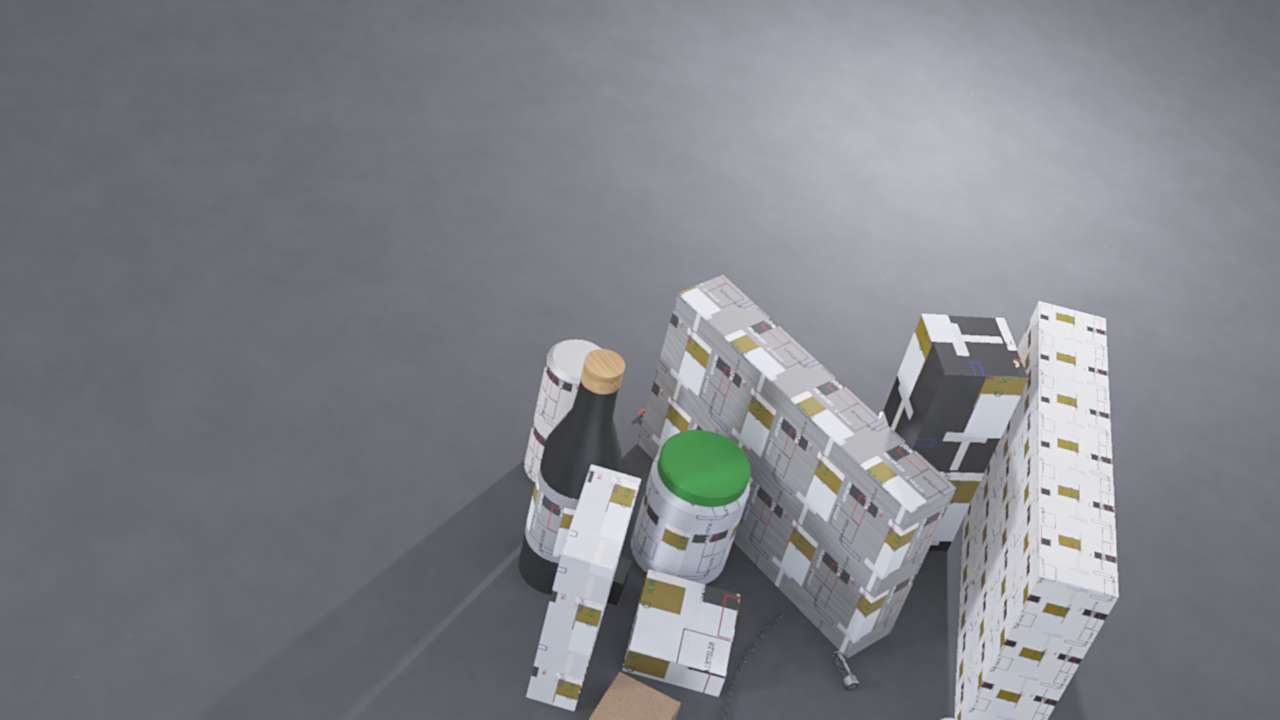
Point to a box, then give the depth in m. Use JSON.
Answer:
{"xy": [582, 586], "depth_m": 1.254}

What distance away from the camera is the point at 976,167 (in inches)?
78.52

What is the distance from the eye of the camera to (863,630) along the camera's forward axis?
1.42 meters

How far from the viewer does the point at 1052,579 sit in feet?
4.15

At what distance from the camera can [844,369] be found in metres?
1.70

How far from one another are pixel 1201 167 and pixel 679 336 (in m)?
0.90

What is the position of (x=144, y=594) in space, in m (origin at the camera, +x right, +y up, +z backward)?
(-0.377, -0.178, -1.350)

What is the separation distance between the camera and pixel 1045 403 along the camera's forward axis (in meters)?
1.41

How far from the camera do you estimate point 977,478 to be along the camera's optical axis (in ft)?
4.87

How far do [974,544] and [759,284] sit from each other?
1.267ft

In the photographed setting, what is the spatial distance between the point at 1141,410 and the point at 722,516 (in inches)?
21.66

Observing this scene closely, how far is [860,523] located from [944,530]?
183mm

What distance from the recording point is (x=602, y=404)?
4.275 ft

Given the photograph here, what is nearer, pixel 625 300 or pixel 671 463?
pixel 671 463

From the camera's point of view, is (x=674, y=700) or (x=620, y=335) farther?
(x=620, y=335)

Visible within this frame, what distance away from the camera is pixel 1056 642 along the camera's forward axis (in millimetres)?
1307

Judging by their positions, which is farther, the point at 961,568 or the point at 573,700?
the point at 961,568

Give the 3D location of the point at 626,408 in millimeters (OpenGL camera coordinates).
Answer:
(-12, -44, -1601)
